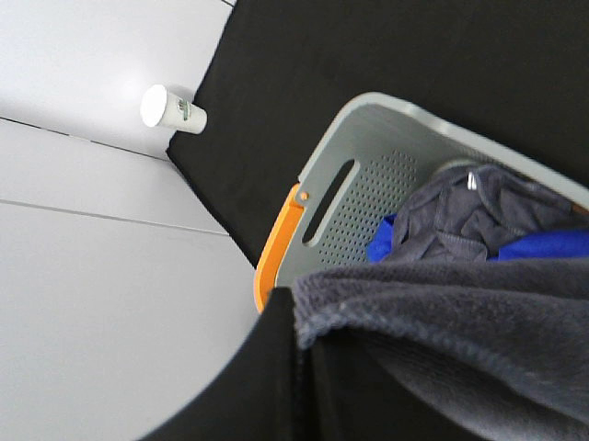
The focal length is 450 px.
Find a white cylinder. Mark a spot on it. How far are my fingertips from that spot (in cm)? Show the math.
Where the fingertips would meet: pixel (292, 319), depth ≈ 12.1 cm
White cylinder: pixel (170, 107), depth ≈ 96.9 cm
Forward = object depth - fingertip depth = 96.9 - 12.1 = 84.8 cm
Right of the fingertips ≈ -26.0 cm
Down from the fingertips ≈ -22.9 cm
Distance = √(forward² + right² + down²) = √(84.8² + (-26.0)² + (-22.9)²) = 91.6 cm
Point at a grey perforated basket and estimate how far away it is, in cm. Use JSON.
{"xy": [368, 184], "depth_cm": 51.4}
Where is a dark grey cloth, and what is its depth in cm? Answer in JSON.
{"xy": [469, 216], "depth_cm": 46.8}
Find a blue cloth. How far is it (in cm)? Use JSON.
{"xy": [543, 243], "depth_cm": 41.9}
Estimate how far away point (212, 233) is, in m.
0.861
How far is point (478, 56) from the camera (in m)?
0.578
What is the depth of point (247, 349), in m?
0.086
